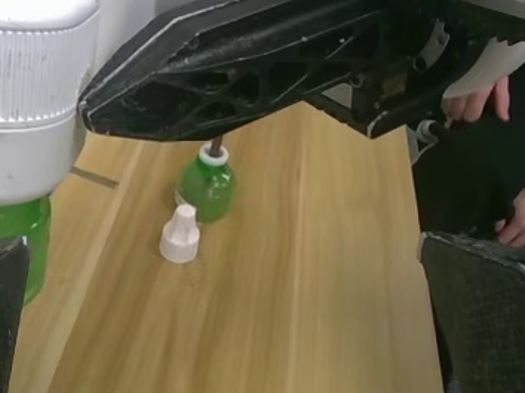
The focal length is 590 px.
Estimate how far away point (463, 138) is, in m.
0.944
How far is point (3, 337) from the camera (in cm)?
8.6
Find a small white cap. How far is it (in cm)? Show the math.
Location: (181, 235)
Endpoints: (175, 263), (187, 203)
Apparent span = √((187 − 175)² + (263 − 203)²) = 61 px
Physical span ≈ 4.3 cm
Depth = focal length × physical span / apparent span = 590 × 4.3 / 61 = 41.6 cm
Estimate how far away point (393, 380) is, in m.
0.365
